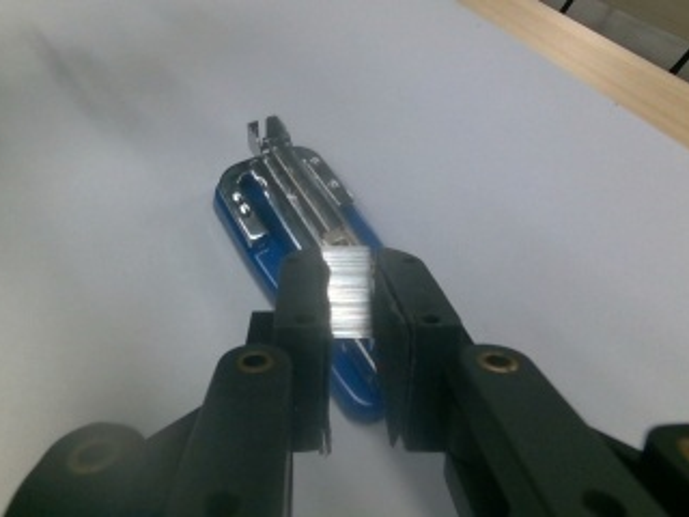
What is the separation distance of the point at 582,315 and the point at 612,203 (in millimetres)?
75

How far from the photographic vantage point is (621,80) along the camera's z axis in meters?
0.354

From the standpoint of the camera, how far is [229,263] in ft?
0.684

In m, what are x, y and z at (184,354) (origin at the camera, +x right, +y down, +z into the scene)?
(-0.064, 0.038, 0.182)

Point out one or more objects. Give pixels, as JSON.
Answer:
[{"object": "staple strip", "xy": [345, 289]}]

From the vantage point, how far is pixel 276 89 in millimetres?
286

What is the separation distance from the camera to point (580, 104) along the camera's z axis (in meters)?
0.297

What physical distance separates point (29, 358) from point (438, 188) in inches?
7.95

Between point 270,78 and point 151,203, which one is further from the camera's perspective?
point 270,78

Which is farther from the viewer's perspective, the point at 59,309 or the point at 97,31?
the point at 97,31

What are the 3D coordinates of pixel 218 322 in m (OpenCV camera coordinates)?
(-0.053, 0.026, 0.191)

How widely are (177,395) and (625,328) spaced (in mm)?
185

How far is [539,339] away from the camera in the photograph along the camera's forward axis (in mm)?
200

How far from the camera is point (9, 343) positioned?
17.7 cm

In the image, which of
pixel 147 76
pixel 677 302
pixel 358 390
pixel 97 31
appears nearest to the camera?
pixel 358 390

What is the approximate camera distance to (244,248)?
0.201m

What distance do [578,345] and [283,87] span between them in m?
0.214

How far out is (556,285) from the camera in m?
0.217
